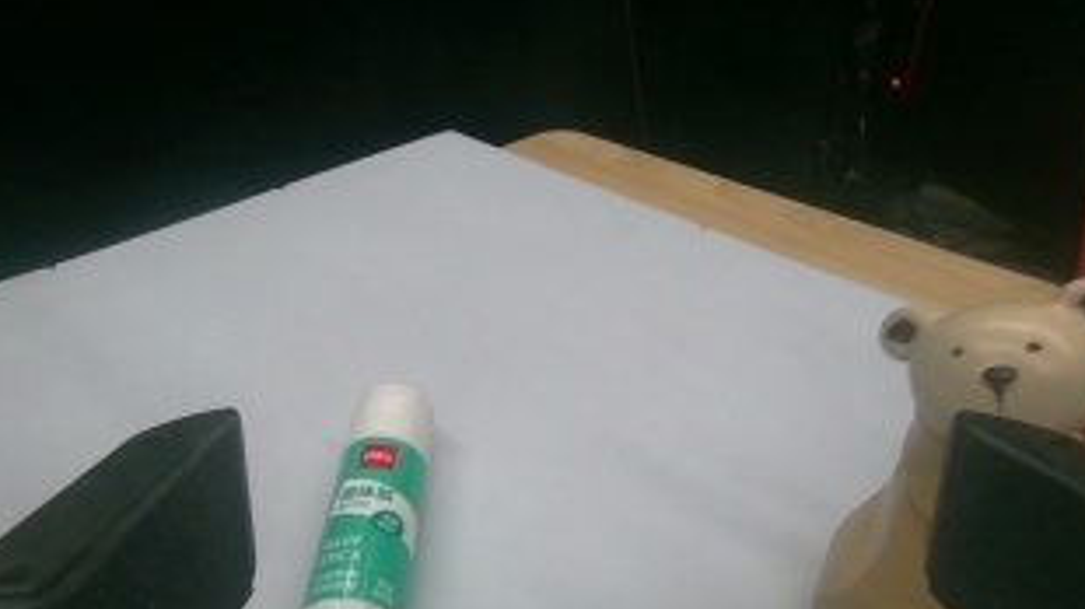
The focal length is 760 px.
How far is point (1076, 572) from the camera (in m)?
0.073
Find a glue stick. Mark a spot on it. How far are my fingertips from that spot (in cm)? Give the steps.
Where the fingertips would meet: pixel (566, 436), depth ≈ 11.2 cm
Glue stick: pixel (358, 540), depth ≈ 19.0 cm
Ahead = object depth − fingertip depth = 19.0 − 11.2 = 7.8 cm
Right of the fingertips ≈ -4.6 cm
Down from the fingertips ≈ 3.1 cm
Total distance = √(ahead² + right² + down²) = √(7.8² + (-4.6)² + 3.1²) = 9.6 cm
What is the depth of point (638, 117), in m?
1.371
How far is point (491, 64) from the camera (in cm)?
130.8
